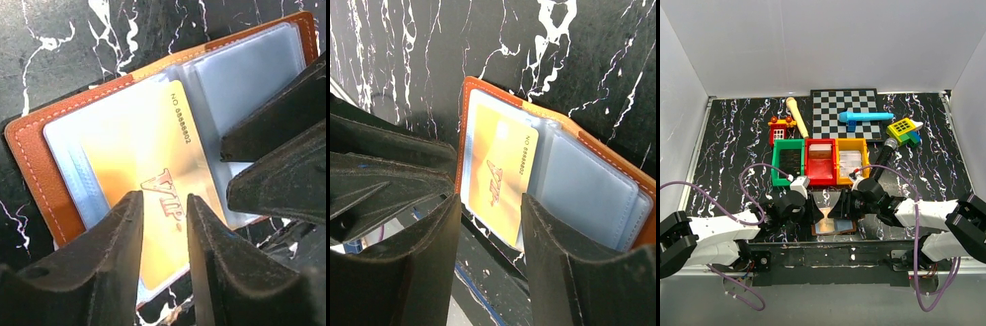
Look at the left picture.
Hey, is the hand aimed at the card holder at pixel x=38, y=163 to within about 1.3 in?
nope
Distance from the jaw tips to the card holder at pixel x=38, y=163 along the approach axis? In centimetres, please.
approx. 1.2 cm
